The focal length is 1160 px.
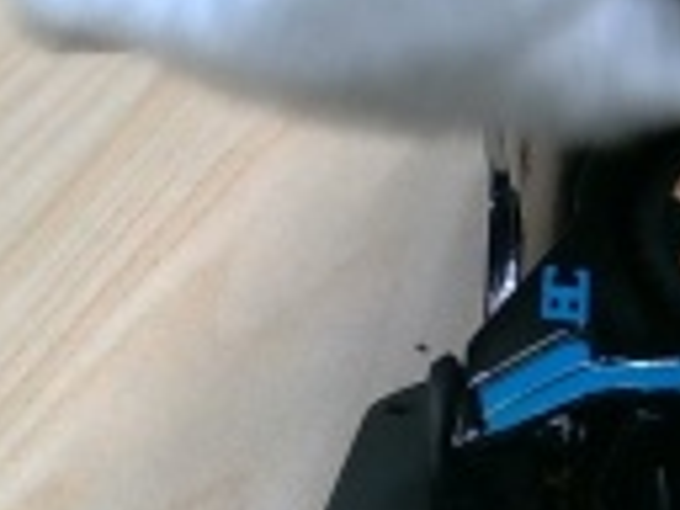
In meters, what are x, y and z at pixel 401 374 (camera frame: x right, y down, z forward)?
(0.008, 0.016, 0.153)

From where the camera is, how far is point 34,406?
0.532 ft

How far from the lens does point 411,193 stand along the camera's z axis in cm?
17.4

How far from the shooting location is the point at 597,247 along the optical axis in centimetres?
7.7

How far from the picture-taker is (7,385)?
6.53 inches

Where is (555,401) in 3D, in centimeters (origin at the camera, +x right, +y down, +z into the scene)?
(1.5, 1.0, 7.8)

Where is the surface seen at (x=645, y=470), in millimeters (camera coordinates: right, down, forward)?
(22, 15, 79)

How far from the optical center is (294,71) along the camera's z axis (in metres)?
0.061

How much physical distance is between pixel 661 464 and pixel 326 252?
9.6cm

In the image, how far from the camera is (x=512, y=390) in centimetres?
7.9

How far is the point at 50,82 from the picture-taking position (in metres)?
0.207

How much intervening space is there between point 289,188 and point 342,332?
0.029 metres

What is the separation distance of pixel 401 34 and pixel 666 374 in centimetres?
3.0

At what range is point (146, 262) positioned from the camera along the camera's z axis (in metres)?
0.175

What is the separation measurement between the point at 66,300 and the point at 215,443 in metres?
0.036

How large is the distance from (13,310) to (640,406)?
0.386 ft

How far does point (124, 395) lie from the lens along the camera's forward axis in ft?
0.526
